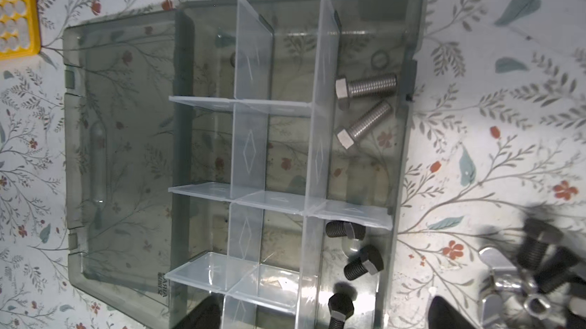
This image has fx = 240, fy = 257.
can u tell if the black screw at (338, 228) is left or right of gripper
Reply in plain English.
The lateral correction needed for the black screw at (338, 228) is to the right.
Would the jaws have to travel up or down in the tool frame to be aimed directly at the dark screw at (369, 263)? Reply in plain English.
In gripper coordinates, the vertical direction toward the dark screw at (369, 263) is down.
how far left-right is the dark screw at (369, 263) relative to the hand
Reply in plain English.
The left/right displacement of the dark screw at (369, 263) relative to the tool tip is 4 centimetres to the right.
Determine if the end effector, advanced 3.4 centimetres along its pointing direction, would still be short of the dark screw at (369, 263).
yes
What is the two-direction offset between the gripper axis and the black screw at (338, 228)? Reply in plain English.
The alignment correction needed for the black screw at (338, 228) in the end effector's frame is 1 centimetre to the right and 5 centimetres down.
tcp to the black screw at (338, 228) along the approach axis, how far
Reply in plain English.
The axial distance from the jaws to the black screw at (338, 228) is 11 centimetres.
